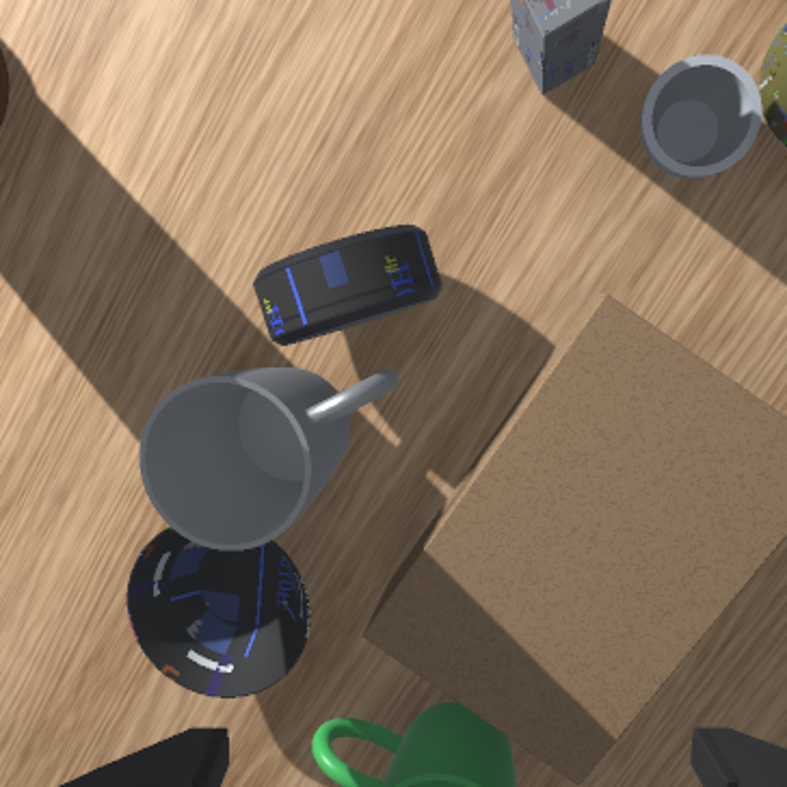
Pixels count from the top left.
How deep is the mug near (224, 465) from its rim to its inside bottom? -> 10 centimeters
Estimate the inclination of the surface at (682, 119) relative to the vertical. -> 90°
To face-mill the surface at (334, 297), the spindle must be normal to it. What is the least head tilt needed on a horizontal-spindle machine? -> 88°
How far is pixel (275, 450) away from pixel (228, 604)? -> 9 centimeters
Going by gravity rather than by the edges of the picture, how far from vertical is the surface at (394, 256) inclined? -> 45°
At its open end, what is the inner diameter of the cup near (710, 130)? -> 4 centimeters
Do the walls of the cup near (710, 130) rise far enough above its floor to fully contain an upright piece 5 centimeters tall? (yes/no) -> no
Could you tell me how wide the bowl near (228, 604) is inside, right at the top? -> 10 centimeters
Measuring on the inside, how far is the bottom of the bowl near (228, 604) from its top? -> 4 centimeters
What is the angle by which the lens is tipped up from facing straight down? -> 12°
